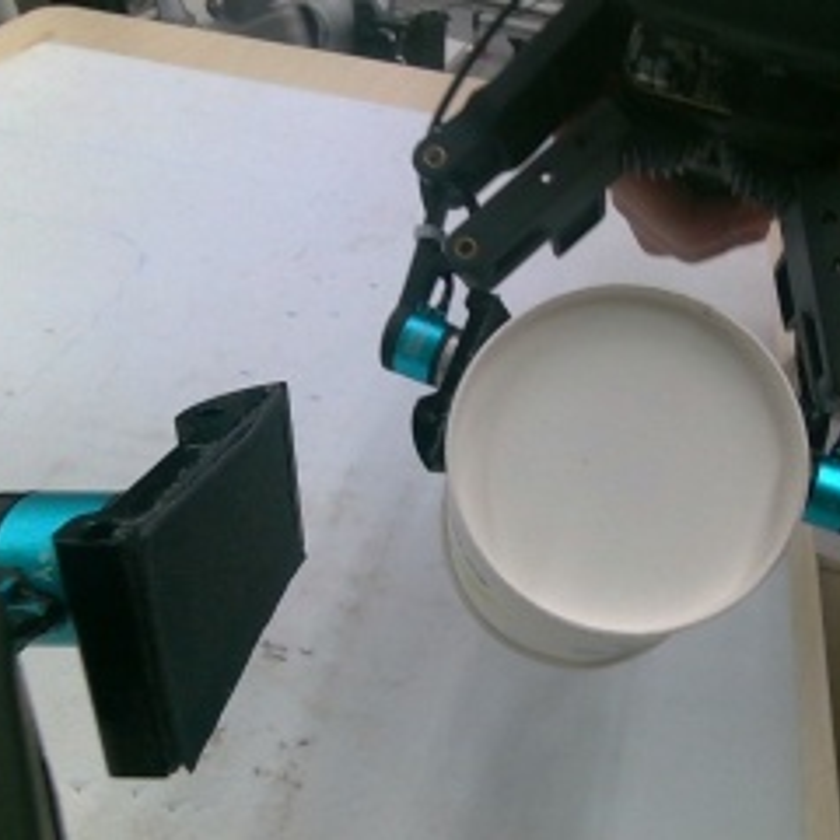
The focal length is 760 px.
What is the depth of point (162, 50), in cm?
53.8
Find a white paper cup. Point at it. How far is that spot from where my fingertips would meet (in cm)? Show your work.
Where the fingertips would meet: at (586, 469), depth: about 11.4 cm
White paper cup: at (628, 449), depth: about 13.2 cm
Ahead = object depth - fingertip depth = 13.2 - 11.4 = 1.8 cm
Right of the fingertips: about 0.9 cm
Down from the fingertips: about -0.2 cm
Total distance = sqrt(ahead^2 + right^2 + down^2) = sqrt(1.8^2 + 0.9^2 + (-0.2)^2) = 2.0 cm
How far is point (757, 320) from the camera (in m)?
0.382
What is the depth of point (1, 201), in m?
0.383
